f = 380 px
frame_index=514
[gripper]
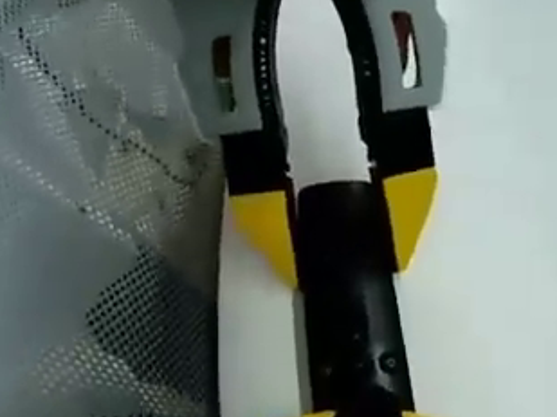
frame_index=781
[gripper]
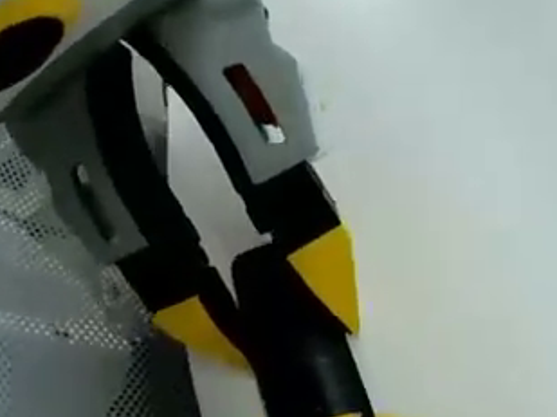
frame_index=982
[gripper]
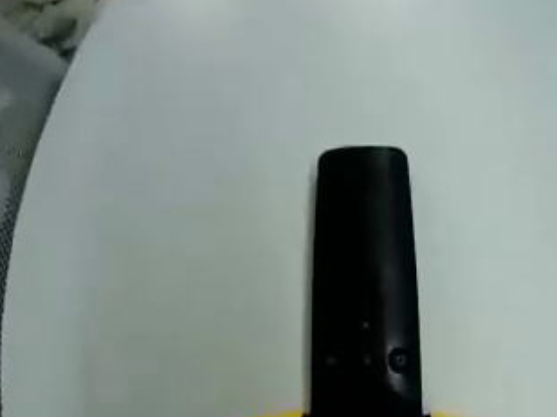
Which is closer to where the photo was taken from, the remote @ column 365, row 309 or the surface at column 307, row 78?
remote @ column 365, row 309
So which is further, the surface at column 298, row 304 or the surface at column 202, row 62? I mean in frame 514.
surface at column 298, row 304
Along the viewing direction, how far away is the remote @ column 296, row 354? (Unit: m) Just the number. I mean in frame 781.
0.136
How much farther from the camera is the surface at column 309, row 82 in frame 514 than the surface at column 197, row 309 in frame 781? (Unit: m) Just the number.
0.110
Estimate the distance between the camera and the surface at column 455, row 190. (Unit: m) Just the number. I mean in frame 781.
0.157
